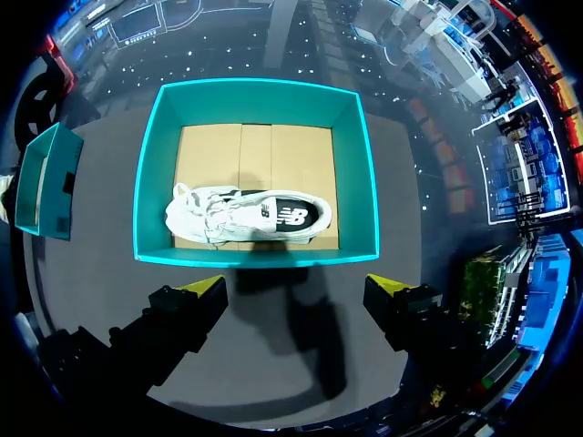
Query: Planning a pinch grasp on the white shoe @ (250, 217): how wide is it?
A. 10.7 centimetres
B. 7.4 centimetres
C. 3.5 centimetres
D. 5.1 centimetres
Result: B
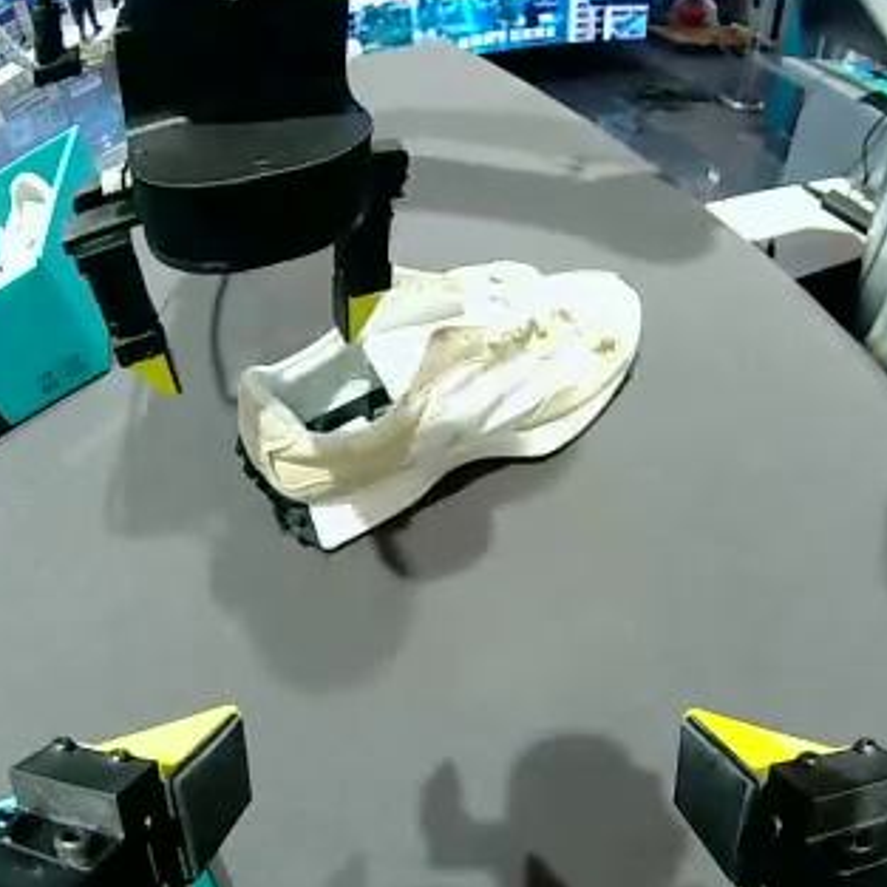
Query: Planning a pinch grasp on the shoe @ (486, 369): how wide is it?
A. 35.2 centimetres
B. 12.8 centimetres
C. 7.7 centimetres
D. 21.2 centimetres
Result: B
